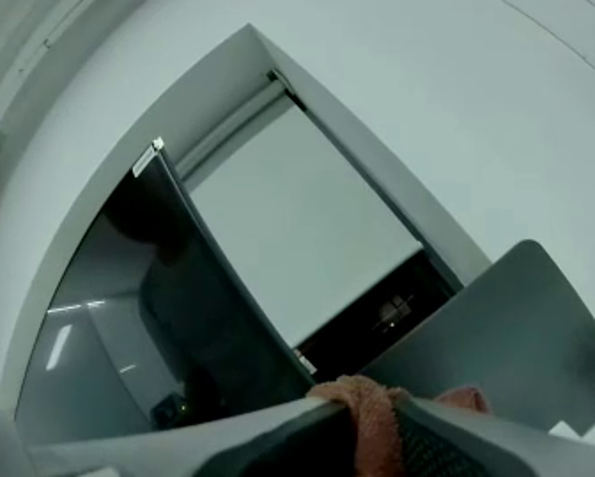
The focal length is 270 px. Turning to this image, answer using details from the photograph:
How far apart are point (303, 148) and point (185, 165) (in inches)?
14.83

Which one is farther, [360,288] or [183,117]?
[183,117]

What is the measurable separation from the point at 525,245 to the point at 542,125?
0.910ft

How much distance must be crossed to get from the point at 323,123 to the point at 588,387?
0.778 meters

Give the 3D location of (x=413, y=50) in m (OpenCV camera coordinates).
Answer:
(0.203, -0.377, 0.439)

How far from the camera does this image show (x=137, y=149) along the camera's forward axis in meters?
0.748

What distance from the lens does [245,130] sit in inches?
32.15

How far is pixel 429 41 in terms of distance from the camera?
43.5 cm

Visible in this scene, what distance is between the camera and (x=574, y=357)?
0.564ft

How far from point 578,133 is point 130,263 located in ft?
2.057

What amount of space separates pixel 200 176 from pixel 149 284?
72.8 centimetres

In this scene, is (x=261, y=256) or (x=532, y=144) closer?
(x=532, y=144)

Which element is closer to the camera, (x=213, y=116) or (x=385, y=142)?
(x=385, y=142)

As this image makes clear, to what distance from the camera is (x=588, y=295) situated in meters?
0.227

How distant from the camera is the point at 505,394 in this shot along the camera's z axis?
19.3 cm

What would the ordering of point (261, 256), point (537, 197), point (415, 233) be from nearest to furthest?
1. point (537, 197)
2. point (415, 233)
3. point (261, 256)

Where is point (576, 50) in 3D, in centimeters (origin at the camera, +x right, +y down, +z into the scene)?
(57.3, -45.5, 32.5)

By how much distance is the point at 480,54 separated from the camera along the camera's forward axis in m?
0.391

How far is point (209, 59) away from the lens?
66.2cm

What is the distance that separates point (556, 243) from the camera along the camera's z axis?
0.265m

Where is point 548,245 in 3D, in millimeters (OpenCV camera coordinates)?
(345, 3, 269)

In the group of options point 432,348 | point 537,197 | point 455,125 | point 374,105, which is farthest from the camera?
point 374,105

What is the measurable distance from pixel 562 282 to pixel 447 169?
22.9cm
